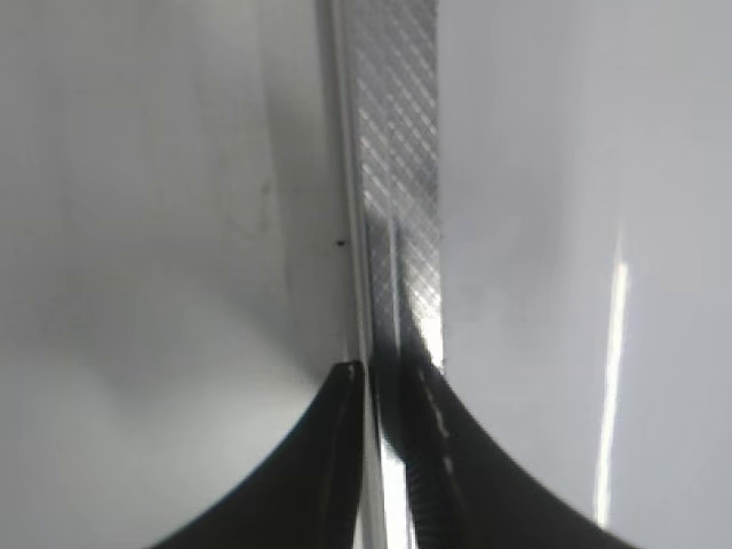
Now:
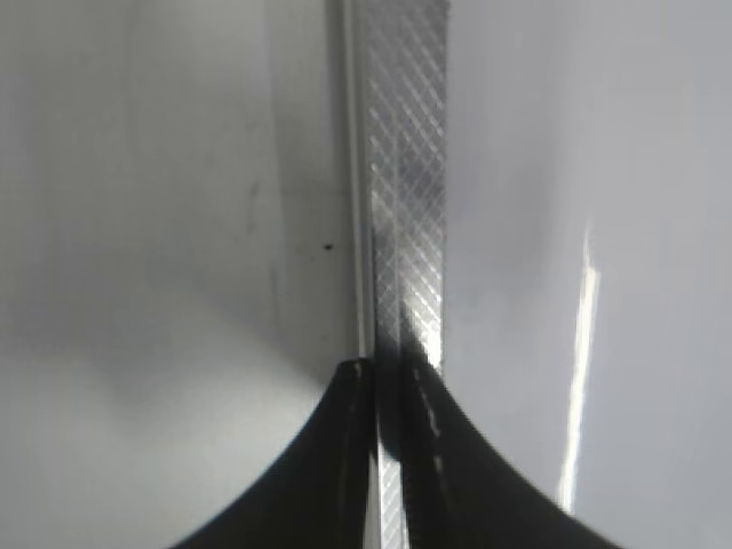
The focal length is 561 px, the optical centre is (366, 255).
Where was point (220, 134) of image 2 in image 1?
[224, 139]
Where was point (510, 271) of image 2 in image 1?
[519, 270]
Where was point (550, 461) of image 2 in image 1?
[567, 462]
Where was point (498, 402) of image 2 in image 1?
[510, 402]
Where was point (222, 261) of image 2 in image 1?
[229, 264]
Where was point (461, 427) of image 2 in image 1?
on the gripper
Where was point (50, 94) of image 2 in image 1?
[59, 104]
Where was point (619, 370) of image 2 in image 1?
[635, 369]
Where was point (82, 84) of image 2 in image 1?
[89, 93]
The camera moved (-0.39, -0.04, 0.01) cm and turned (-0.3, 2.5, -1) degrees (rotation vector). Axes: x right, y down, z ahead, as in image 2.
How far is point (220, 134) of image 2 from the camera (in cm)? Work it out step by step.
Match in image 1: (224, 139)
Lens distortion: small
With the camera's turn undone = (224, 139) rotated by (0.3, -2.5, 1) degrees = (200, 132)
Shift in x = 200 - 220 = -20 px
Pixels from centre = 200 - 366 = -166 px
Depth = (focal length · move right - pixels from centre · move ahead) / shift = (561 · (-0.39) - (-166) · 0.01) / (-20) = (-218.79 - (-1.66)) / (-20) = -217.13 / (-20) = 10.9 cm
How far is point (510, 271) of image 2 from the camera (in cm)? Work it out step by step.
Match in image 1: (519, 270)
Lens distortion: small
With the camera's turn undone = (519, 270) rotated by (0.3, -2.5, 1) degrees = (493, 269)
Shift in x = 493 - 510 = -17 px
Pixels from centre = 493 - 366 = 127 px
Depth = (focal length · move right - pixels from centre · move ahead) / shift = (561 · (-0.39) - 127 · 0.01) / (-17) = (-218.79 - 1.27) / (-17) = -220.06 / (-17) = 12.9 cm
